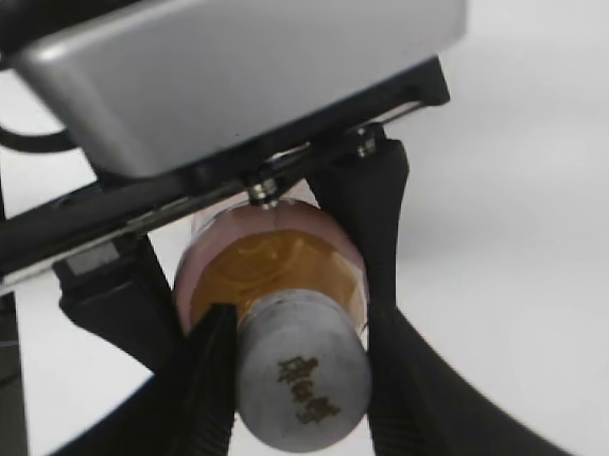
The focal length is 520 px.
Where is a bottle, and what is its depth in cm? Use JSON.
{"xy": [281, 262], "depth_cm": 13.4}
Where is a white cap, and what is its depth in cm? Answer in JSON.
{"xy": [302, 392], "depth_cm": 9.8}
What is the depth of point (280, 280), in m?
0.132
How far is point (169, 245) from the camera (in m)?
0.316
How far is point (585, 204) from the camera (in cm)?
34.7
